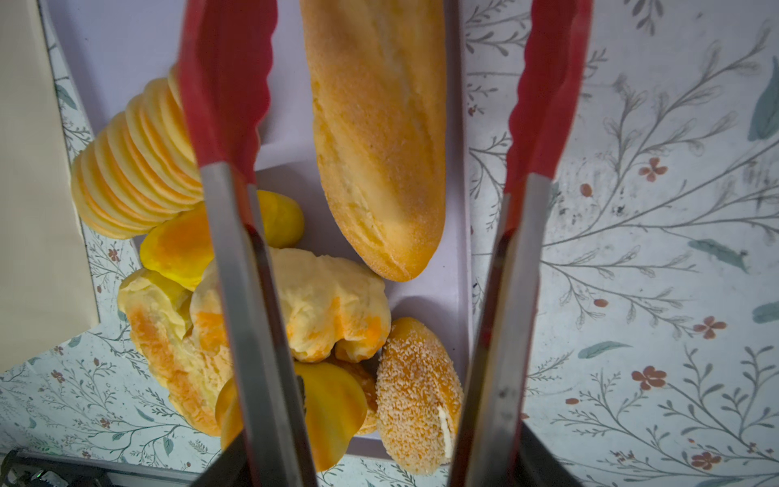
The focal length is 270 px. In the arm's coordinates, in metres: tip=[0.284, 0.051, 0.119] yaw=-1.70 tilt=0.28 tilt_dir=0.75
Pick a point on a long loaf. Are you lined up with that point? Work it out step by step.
Long loaf: at (379, 139)
Spot straight below the gripper: (413, 282)
Gap right in the picture ≈ -0.012 m
Gap up in the picture ≈ 0.080 m
Picture right, in the arm's axes = (cos(yaw), sin(yaw)) = (cos(-1.70), sin(-1.70)) = (-0.129, -0.992)
Picture up, in the arm's axes = (-sin(yaw), cos(yaw)) = (0.992, -0.129)
Move = gap right × picture right + gap up × picture up = -0.012 × (-0.129, -0.992) + 0.080 × (0.992, -0.129) = (0.081, 0.002) m
Goal = tip + move = (0.284, 0.051) + (0.081, 0.002) = (0.365, 0.053) m
Distance to move = √(0.081² + 0.002²) = 0.081 m
Lined up (within 0.02 m)? 0.081 ≥ 0.02, so no
